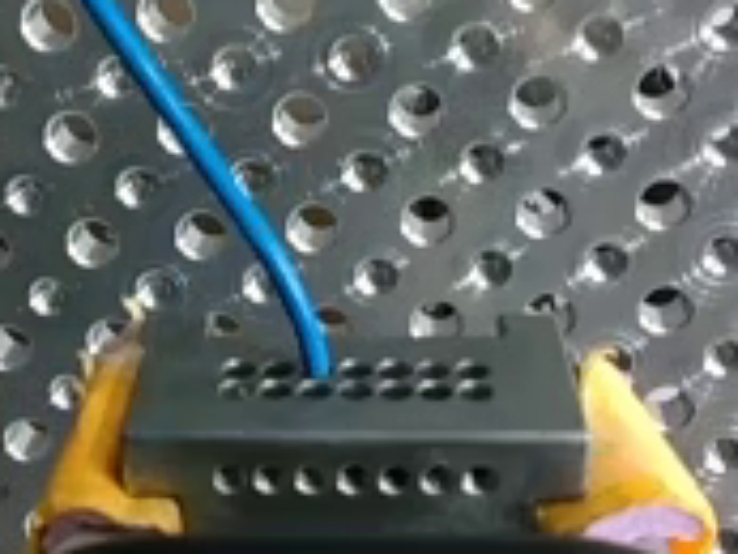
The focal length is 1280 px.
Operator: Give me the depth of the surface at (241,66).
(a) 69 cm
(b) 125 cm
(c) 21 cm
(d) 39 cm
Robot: (c)
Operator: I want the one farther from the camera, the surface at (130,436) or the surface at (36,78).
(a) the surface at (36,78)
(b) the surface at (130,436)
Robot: (a)
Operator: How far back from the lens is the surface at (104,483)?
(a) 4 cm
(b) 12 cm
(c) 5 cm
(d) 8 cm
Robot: (b)
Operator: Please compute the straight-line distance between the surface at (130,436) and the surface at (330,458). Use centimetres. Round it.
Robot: 2 cm
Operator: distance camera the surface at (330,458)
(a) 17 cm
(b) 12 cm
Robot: (b)
